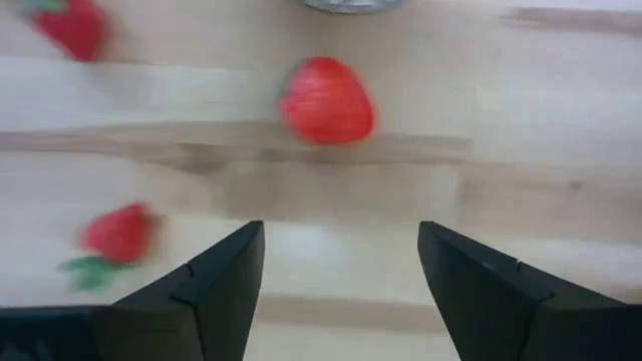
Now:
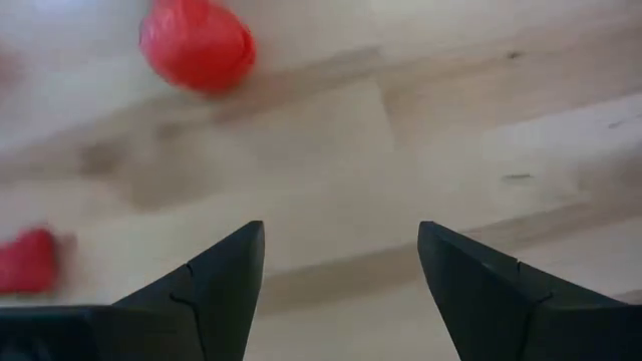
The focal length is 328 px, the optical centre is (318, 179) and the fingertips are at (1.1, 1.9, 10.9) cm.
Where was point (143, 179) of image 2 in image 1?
[237, 189]
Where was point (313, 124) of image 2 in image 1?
[395, 188]
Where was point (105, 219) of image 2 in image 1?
[195, 212]
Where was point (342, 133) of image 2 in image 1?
[416, 203]
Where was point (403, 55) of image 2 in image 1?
[488, 155]
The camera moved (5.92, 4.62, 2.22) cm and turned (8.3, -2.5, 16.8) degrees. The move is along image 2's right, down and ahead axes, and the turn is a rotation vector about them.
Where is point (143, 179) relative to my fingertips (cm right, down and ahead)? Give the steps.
In image 1: (237, 189)
Lens distortion: small
Without the rotation = (237, 189) rotated by (-8.3, 2.5, -16.8) degrees = (264, 257)
Shift in x = 264 - 143 = 121 px
Pixels from centre = 264 - 318 = -54 px
Depth = (focal length · move right - pixels from centre · move ahead) / shift = (328 · 5.92 - (-54) · 2.22) / 121 = (1941.76 - (-119.88)) / 121 = 2061.64 / 121 = 17.0 cm
Right of the camera = (x - centre x) · depth / focal length = (143 - 318) · 17.0 / 328 = -9.1 cm
Down from the camera = (y - centre y) · depth / focal length = (179 - 179) · 17.0 / 328 = 0.0 cm
Offset = (right, down, depth) - fingertips = (-9.1, 0.0, 17.0) - (1.1, 1.9, 10.9) = (-10.2, -1.9, 6.1) cm
Between the fingers? no
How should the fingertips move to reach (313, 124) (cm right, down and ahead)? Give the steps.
In image 1: (395, 188)
Lens distortion: small
Without the rotation = (395, 188) rotated by (-8.3, 2.5, -16.8) degrees = (417, 210)
Shift in x = 417 - 313 = 104 px
Pixels from centre = 417 - 318 = 99 px
Depth = (focal length · move right - pixels from centre · move ahead) / shift = (328 · 5.92 - 99 · 2.22) / 104 = (1941.76 - 219.78) / 104 = 1721.98 / 104 = 16.6 cm
Right of the camera = (x - centre x) · depth / focal length = (313 - 318) · 16.6 / 328 = -0.3 cm
Down from the camera = (y - centre y) · depth / focal length = (124 - 179) · 16.6 / 328 = -2.8 cm
Offset = (right, down, depth) - fingertips = (-0.3, -2.8, 16.6) - (1.1, 1.9, 10.9) = (-1.4, -4.7, 5.7) cm
Between the fingers? no
